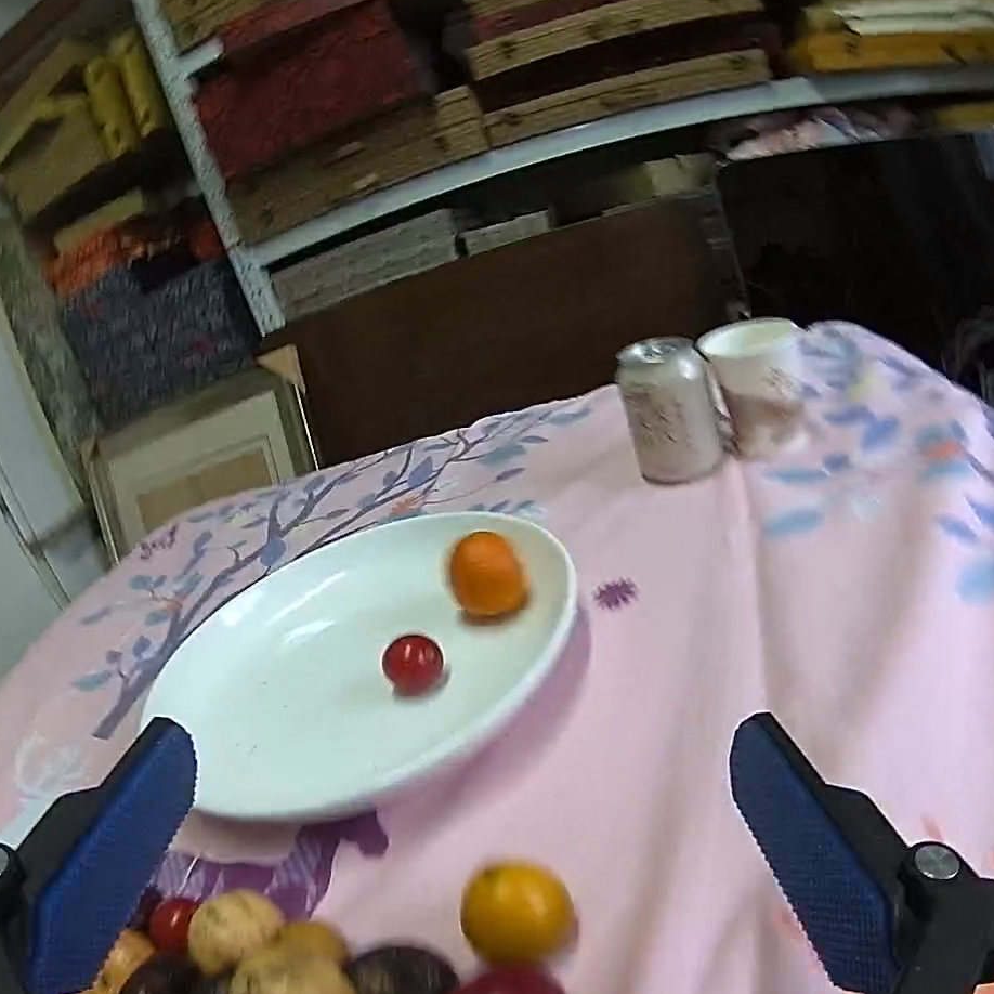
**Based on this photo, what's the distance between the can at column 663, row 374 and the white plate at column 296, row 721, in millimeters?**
approximately 315 mm

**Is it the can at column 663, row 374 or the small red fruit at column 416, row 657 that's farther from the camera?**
the can

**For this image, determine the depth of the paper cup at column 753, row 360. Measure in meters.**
approximately 0.401 m

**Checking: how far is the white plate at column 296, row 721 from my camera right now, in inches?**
approximately 13.7 in

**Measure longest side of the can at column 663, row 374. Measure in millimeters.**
approximately 102 mm

